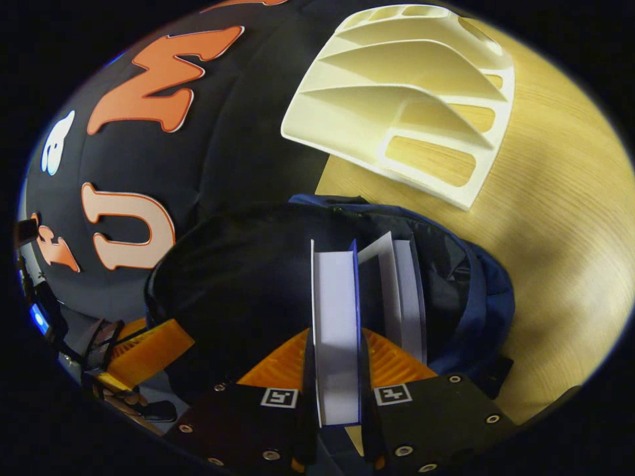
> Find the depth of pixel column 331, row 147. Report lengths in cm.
about 29.6 cm
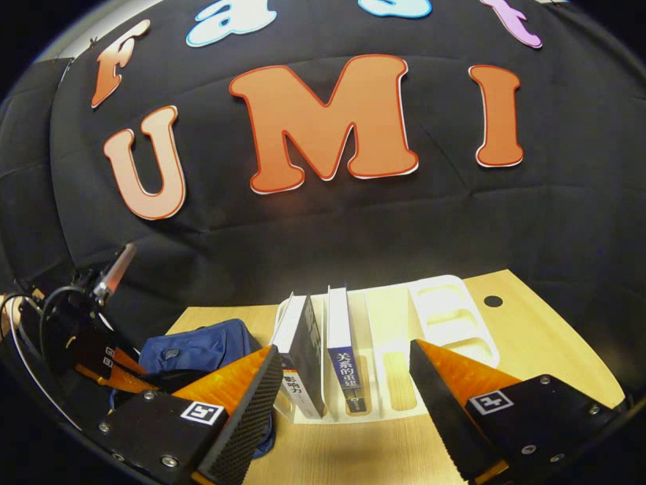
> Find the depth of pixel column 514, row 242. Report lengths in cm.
about 61.4 cm
